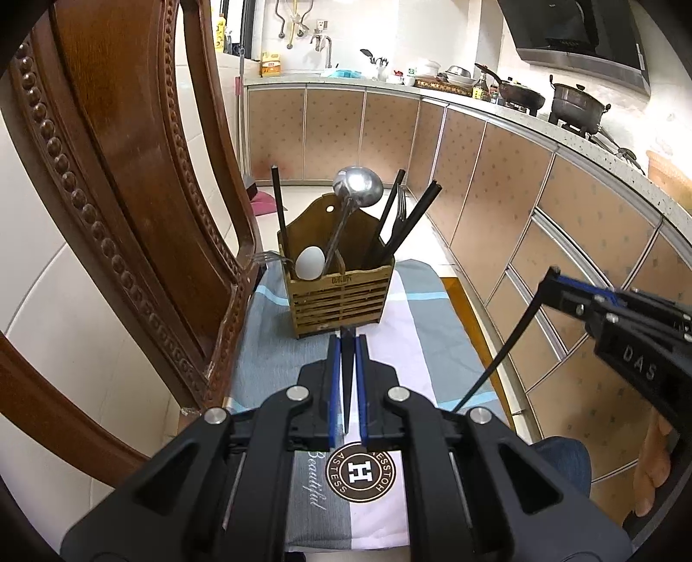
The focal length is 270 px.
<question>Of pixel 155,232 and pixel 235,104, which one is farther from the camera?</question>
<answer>Pixel 235,104, I'd say.</answer>
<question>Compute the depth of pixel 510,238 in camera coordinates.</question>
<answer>It's 81.5 cm away.</answer>
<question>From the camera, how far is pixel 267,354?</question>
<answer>Pixel 267,354 sits about 37.3 cm away.</answer>
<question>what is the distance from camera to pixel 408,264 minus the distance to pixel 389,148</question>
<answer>Depth difference is -114.1 cm.</answer>
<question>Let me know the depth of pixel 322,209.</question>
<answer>Its depth is about 33.2 cm.</answer>
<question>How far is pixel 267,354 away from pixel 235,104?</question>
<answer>Around 132.1 cm, point to point.</answer>
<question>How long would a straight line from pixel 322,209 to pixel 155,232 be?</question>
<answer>It's about 20.5 cm.</answer>
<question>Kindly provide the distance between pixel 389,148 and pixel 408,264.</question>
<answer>roughly 143.4 cm</answer>
